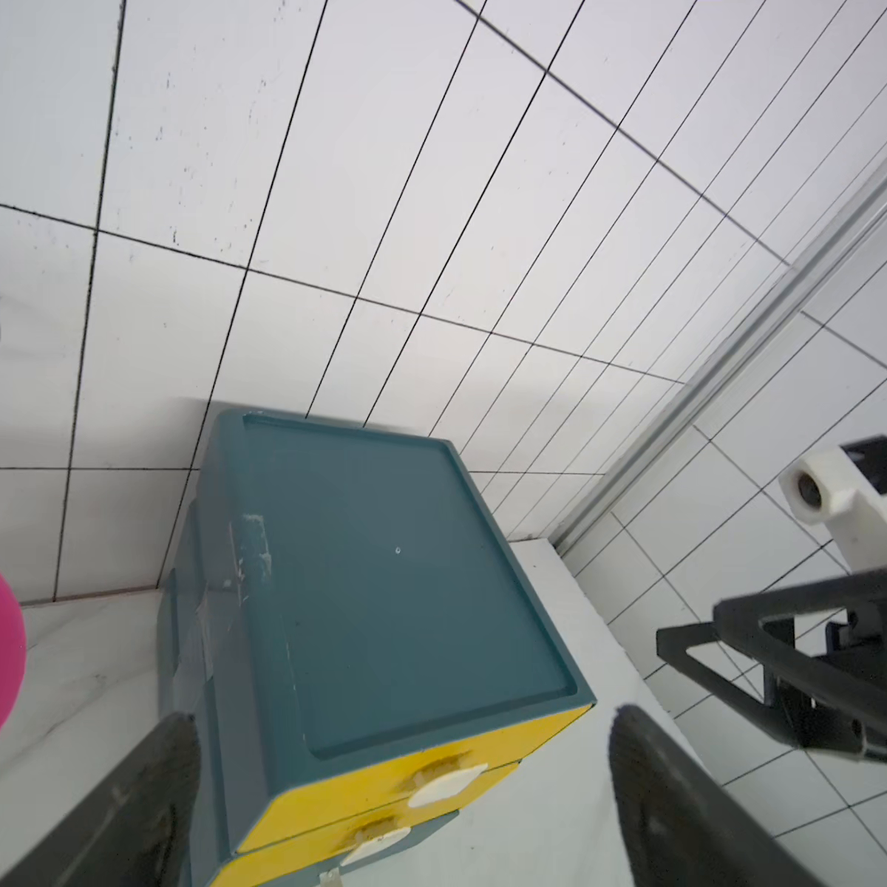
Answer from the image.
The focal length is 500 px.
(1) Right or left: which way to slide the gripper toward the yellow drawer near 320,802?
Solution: left
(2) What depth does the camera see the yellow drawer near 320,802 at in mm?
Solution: 202 mm
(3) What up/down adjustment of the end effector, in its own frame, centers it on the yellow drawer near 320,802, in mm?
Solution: down 125 mm
